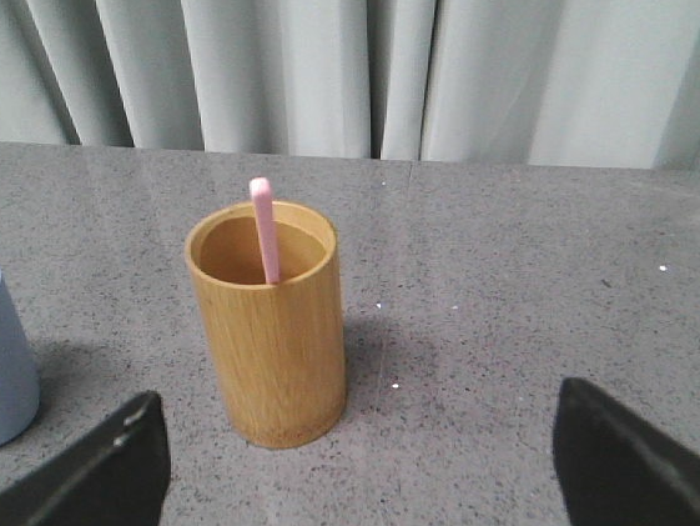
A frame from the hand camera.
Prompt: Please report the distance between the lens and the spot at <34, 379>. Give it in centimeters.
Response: I'd estimate 39.3 centimeters.

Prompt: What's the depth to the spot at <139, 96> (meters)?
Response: Maybe 0.672 meters.

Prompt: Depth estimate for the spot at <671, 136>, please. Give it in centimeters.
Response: Somewhere near 61.4 centimeters.

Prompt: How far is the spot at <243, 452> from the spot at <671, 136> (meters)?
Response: Estimated: 0.514 meters.

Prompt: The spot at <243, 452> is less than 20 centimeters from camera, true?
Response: No.

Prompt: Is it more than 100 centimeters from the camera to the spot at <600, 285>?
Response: No.

